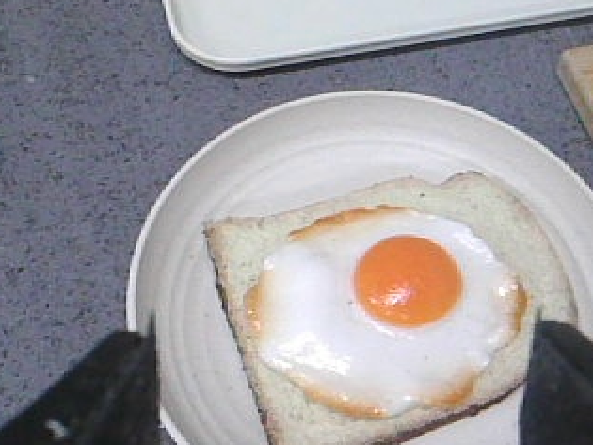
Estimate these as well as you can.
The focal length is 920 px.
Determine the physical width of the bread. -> 13.2 centimeters.
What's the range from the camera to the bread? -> 32.4 centimeters.
